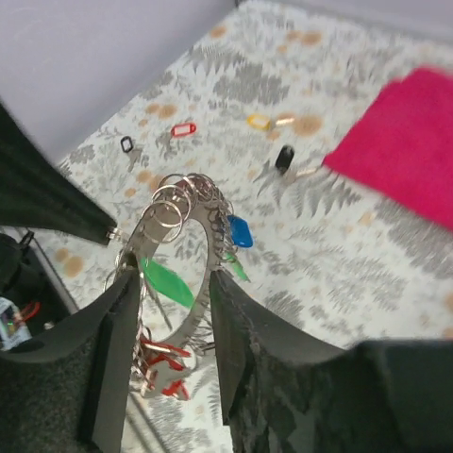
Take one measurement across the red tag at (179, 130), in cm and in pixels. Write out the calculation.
Physical size ≈ 4.9 cm
Edge pixels: (170, 132), (195, 127)
Size in pixels = √((195 − 170)² + (132 − 127)²) = 25 px
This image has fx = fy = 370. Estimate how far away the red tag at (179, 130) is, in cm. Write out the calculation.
Depth = focal length × physical size ÷ size in pixels = 370 × 4.9 ÷ 25 = 72.5 cm
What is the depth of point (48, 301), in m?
0.599
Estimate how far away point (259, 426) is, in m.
0.067
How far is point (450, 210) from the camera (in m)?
0.433
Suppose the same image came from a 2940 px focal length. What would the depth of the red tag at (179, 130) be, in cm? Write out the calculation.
Depth = focal length × physical size ÷ size in pixels = 2940 × 4.9 ÷ 25 = 576.2 cm
